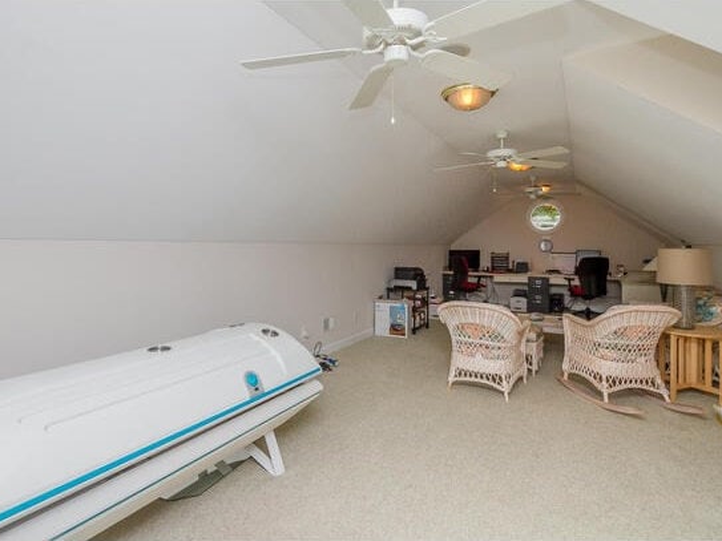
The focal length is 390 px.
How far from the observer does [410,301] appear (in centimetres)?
600

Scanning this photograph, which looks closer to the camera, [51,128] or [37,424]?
[37,424]

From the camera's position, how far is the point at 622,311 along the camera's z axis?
123 inches

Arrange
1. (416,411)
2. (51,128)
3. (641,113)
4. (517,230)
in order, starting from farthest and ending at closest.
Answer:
(517,230)
(416,411)
(641,113)
(51,128)

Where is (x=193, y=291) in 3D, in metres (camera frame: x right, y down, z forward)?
(-1.44, 0.18, 3.23)

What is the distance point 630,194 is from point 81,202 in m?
5.47

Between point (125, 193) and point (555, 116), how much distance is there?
3.51 meters

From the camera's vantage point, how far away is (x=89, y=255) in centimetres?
252

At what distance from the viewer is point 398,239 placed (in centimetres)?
648

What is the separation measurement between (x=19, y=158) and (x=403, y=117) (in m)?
2.85

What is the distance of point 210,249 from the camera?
134 inches

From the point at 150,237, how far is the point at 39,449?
189 centimetres

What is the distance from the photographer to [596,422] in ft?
9.85

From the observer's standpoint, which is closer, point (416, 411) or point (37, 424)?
point (37, 424)

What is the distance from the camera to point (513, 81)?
9.33 feet

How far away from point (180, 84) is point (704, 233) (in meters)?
5.17

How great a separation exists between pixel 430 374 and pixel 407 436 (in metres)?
1.43

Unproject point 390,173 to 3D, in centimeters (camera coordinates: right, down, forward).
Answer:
(32, -108, 433)

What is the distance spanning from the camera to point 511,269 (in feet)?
26.2

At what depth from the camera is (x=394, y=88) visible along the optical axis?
9.71ft

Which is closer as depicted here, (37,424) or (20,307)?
(37,424)

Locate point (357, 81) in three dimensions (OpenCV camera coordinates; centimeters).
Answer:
(-3, -134, 275)

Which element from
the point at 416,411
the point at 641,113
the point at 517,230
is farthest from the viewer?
the point at 517,230
